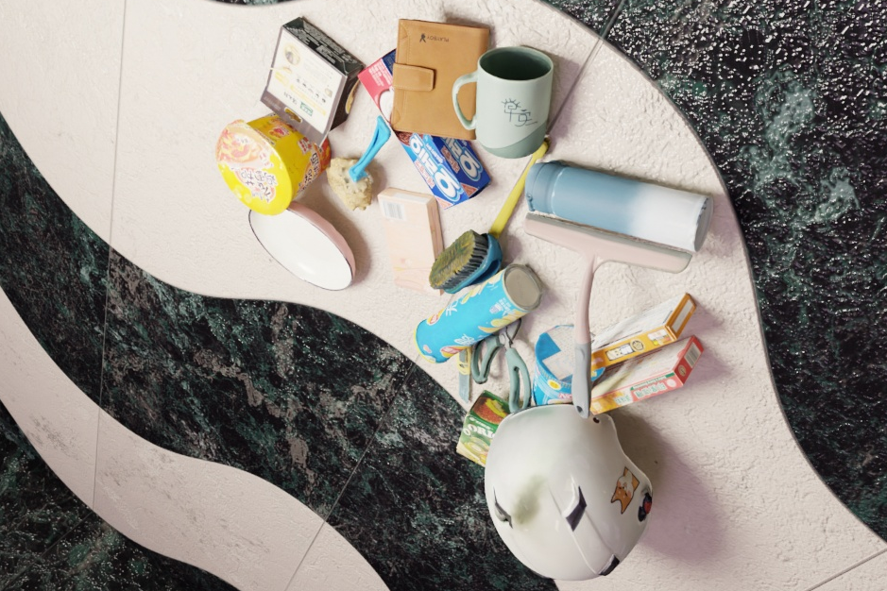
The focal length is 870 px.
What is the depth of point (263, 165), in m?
1.187
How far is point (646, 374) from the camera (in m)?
1.115
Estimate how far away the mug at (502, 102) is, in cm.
99.4
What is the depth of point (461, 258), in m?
1.163
